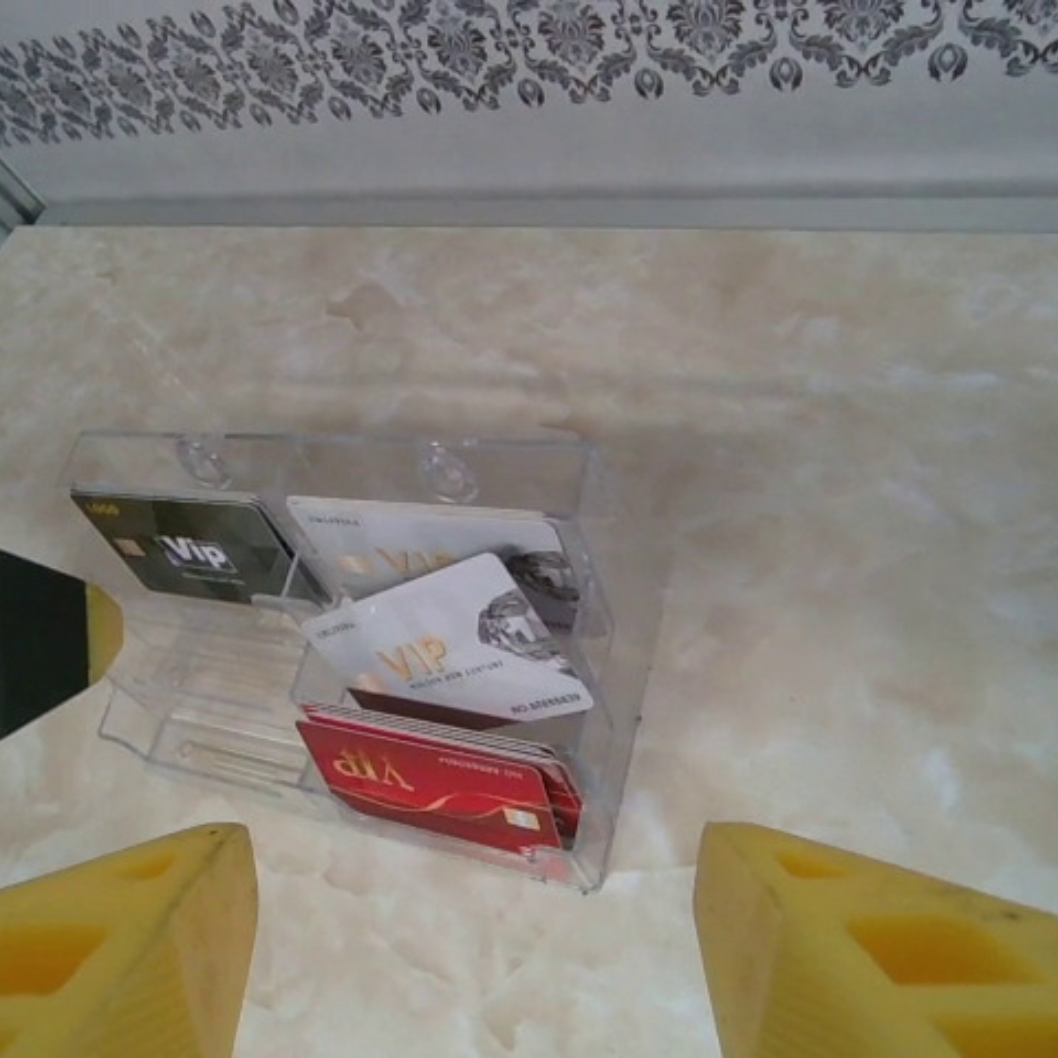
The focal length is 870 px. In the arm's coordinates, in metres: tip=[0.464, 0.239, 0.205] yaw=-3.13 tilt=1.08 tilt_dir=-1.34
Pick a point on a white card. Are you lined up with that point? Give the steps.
White card: pixel (455, 638)
Going straight down, the gripper lands at: (732, 1012)
Gap right in the image ≈ -0.053 m
Gap up in the image ≈ 0.092 m
Image right, in the arm's axes = (cos(yaw), sin(yaw)) = (cos(-3.13), sin(-3.13)) = (-1.000, -0.012)
Image up, in the arm's axes = (-sin(yaw), cos(yaw)) = (0.012, -1.000)
Move = gap right × image right + gap up × image up = -0.053 × (-1.000, -0.012) + 0.092 × (0.012, -1.000) = (0.054, -0.091) m
Goal = tip + move = (0.464, 0.239) + (0.054, -0.091) = (0.518, 0.148) m
Distance to move = √(0.054² + (-0.091)²) = 0.106 m
Lined up (within 0.02 m)? 0.106 ≥ 0.02, so no
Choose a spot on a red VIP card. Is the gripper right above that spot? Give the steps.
Red VIP card: pixel (479, 799)
Going straight down, the gripper lands at: (732, 1012)
Gap right in the image ≈ -0.061 m
Gap up in the image ≈ 0.058 m
Image right, in the arm's axes = (cos(yaw), sin(yaw)) = (cos(-3.13), sin(-3.13)) = (-1.000, -0.012)
Image up, in the arm's axes = (-sin(yaw), cos(yaw)) = (0.012, -1.000)
Move = gap right × image right + gap up × image up = -0.061 × (-1.000, -0.012) + 0.058 × (0.012, -1.000) = (0.062, -0.057) m
Goal = tip + move = (0.464, 0.239) + (0.062, -0.057) = (0.526, 0.182) m
Distance to move = √(0.062² + (-0.057)²) = 0.084 m
Lined up (within 0.02 m)? 0.084 ≥ 0.02, so no
